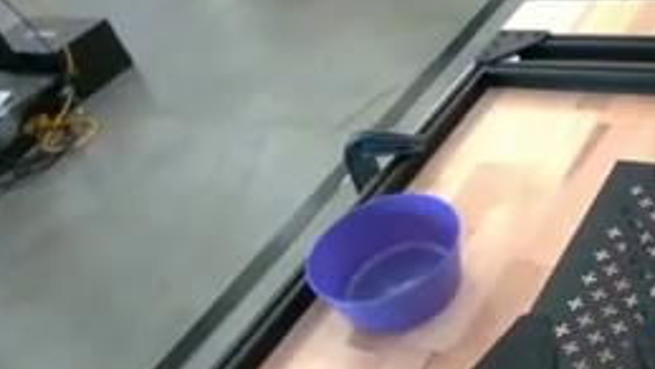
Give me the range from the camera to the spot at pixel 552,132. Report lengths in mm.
Approximately 721 millimeters.
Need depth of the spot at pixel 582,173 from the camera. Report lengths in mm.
Approximately 659 millimeters.
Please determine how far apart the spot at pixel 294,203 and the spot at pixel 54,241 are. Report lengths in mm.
Approximately 812 millimeters.
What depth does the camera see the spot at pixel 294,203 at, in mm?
Approximately 2429 millimeters.
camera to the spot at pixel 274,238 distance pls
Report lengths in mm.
Approximately 2319 millimeters.
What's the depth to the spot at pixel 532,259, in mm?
Approximately 604 millimeters.
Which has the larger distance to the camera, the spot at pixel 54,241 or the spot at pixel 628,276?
The spot at pixel 54,241.
